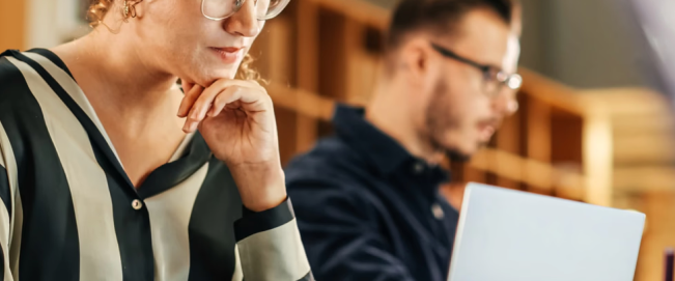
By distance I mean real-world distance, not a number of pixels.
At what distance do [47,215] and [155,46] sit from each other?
0.28 meters

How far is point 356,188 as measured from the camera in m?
1.79

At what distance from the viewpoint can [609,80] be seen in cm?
183

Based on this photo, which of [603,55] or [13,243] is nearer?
[13,243]

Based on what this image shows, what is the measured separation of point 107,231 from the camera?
1439 millimetres

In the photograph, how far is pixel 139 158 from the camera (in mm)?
1488

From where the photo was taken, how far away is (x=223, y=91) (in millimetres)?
1506

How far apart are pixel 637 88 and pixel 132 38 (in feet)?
2.72

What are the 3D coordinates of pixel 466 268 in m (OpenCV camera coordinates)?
(0.15, 0.15, 1.25)

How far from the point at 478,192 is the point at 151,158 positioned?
0.49m

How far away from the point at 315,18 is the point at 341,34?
80 mm

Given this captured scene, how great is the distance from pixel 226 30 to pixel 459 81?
53cm

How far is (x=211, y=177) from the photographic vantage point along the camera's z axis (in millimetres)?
1518

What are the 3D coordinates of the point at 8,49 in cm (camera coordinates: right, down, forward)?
(-46, -13, 151)

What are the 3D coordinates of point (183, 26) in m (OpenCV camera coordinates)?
(-0.22, -0.16, 1.51)

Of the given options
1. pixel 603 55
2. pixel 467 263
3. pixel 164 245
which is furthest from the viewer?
pixel 603 55

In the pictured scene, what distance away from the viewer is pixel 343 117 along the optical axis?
1902 mm

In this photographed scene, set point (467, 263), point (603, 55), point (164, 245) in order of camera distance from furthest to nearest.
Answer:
point (603, 55), point (164, 245), point (467, 263)

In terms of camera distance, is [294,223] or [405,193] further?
[405,193]

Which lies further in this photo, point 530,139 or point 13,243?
point 530,139

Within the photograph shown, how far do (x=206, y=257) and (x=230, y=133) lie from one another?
18 cm

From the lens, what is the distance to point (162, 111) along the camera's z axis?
1.52 m

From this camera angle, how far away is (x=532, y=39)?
1867mm
